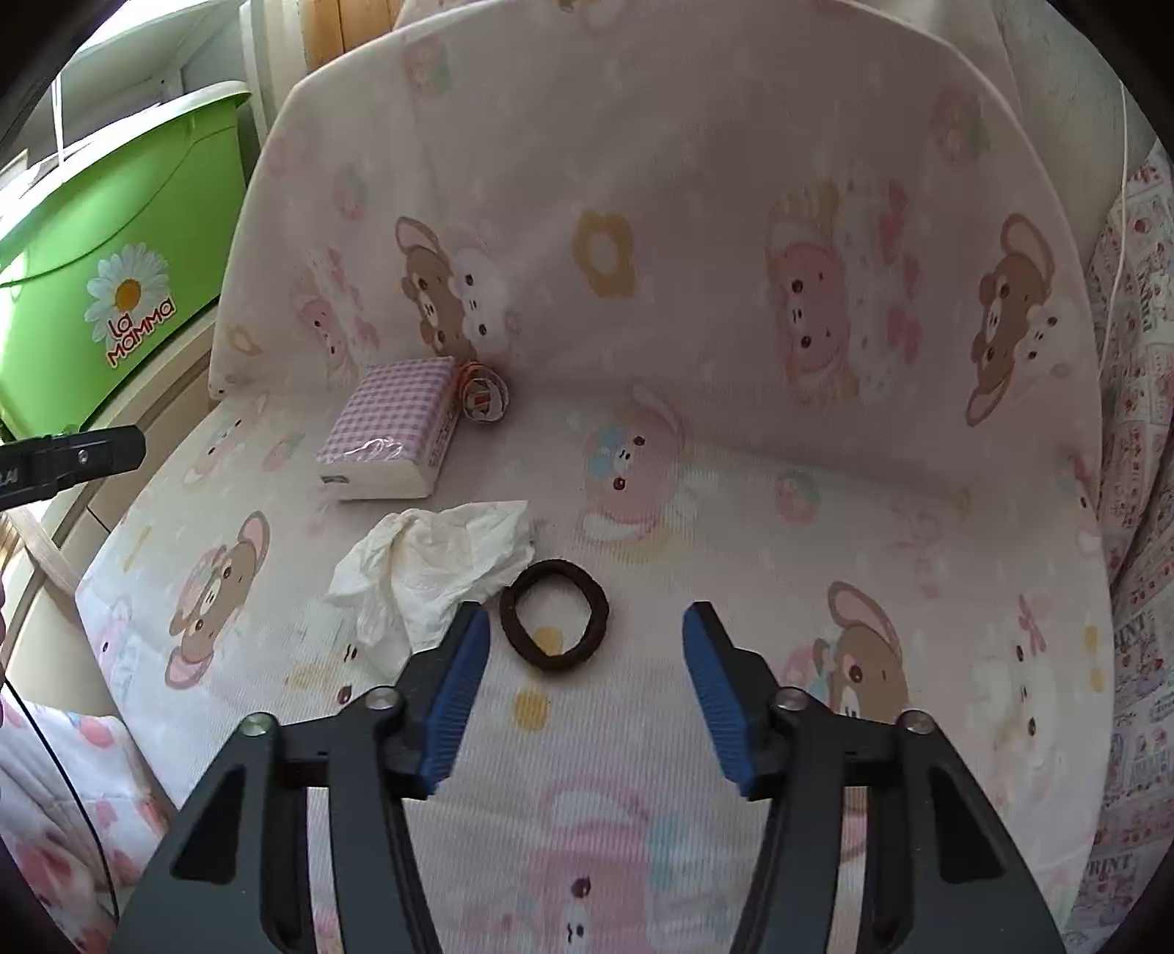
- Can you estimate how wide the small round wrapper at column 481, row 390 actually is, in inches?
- approximately 1 inch
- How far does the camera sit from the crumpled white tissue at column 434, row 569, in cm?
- approximately 15 centimetres
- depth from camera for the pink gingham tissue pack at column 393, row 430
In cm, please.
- approximately 17 centimetres
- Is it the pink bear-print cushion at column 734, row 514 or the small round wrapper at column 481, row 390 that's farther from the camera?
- the small round wrapper
